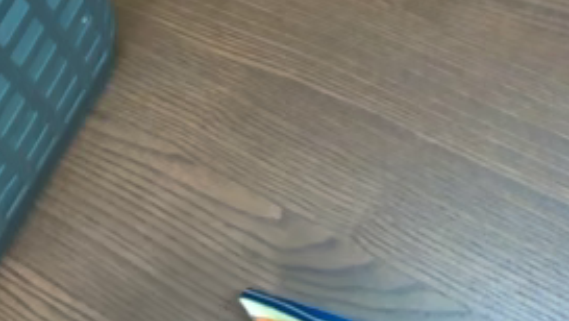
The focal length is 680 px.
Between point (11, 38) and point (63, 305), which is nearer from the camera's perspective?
point (11, 38)

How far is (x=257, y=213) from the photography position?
1.506 ft

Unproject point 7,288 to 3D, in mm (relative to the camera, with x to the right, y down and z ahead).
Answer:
(-191, 88, 450)

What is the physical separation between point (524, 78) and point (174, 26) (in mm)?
254

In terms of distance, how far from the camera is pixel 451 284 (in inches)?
17.24

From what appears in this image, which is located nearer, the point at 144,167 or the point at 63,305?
the point at 63,305

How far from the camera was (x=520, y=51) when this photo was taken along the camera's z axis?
1.603 ft

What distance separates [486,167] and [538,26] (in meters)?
0.11

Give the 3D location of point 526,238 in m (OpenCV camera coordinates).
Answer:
(0.152, 0.050, 0.445)

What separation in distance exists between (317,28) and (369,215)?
0.478 feet

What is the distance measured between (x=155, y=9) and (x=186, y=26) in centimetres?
3.0

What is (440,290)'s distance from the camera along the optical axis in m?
0.44

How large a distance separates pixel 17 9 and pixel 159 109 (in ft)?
0.56

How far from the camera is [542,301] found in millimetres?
432

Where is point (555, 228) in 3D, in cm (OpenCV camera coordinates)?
(17.0, 4.3, 44.7)

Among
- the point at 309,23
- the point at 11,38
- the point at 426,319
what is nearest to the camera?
the point at 11,38

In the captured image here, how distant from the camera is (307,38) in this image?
501 mm

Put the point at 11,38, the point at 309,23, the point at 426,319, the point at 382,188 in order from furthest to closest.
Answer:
the point at 309,23 → the point at 382,188 → the point at 426,319 → the point at 11,38

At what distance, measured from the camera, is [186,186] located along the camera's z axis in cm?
46.8

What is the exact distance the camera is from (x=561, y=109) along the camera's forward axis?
1.552 ft

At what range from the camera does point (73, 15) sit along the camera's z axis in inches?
15.08

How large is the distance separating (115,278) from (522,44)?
12.77 inches

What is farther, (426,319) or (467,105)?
(467,105)
